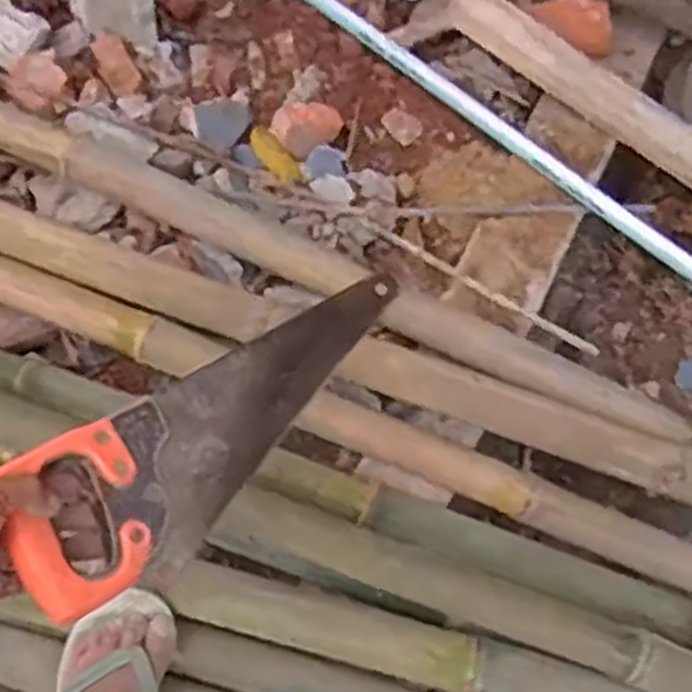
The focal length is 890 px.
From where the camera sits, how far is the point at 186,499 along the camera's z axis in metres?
0.658

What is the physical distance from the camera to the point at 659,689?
2.804 ft

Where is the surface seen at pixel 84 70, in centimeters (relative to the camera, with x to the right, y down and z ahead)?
(-35.9, -37.8, 124.2)

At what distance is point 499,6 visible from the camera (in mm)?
1133

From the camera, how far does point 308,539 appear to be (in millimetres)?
905

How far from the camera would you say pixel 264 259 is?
3.834 ft

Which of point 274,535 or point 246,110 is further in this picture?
point 246,110

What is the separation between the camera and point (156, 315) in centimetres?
104.8

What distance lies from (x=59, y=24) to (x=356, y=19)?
1.384 feet

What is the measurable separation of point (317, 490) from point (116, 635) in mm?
259

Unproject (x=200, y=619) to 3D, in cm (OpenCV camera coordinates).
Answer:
(-15.6, 29.5, 95.2)

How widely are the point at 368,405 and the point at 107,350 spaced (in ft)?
1.099

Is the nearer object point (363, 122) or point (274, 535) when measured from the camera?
point (274, 535)

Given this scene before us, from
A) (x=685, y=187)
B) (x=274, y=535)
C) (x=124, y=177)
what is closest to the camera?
(x=274, y=535)

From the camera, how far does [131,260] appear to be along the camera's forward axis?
1.103 m

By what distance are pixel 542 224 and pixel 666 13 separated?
309 mm

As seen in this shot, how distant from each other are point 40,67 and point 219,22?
0.826 ft

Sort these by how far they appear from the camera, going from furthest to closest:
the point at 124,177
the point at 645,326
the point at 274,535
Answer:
the point at 645,326, the point at 124,177, the point at 274,535

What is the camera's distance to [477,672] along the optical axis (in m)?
0.913

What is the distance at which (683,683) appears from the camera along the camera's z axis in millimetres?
847

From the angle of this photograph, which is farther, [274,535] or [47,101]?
[47,101]

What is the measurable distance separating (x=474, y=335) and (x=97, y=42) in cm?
66.2

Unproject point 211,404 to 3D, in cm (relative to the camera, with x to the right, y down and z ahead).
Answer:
(-10.9, 4.7, 71.9)
